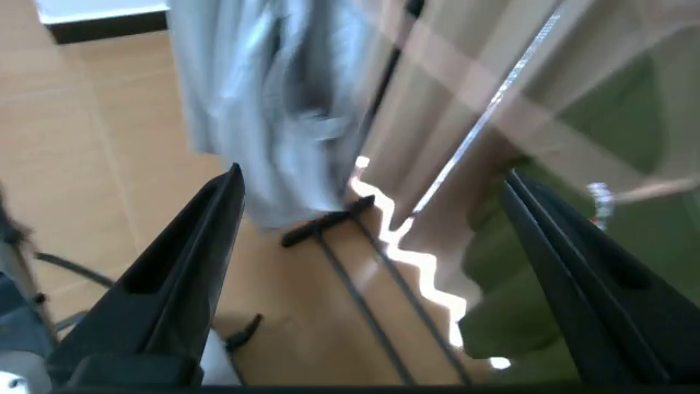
| camera range to pixel (194, 173) | 50.5 inches. |
| distant one of pixel (100, 270), pixel (643, 154) | Pixel (100, 270). |
| farther item, pixel (135, 125) vs pixel (568, 143) | Pixel (135, 125). |
| distance from camera to pixel (358, 212) | 51.2 inches. |
| pixel (125, 198) depth estimate | 46.8 inches. |
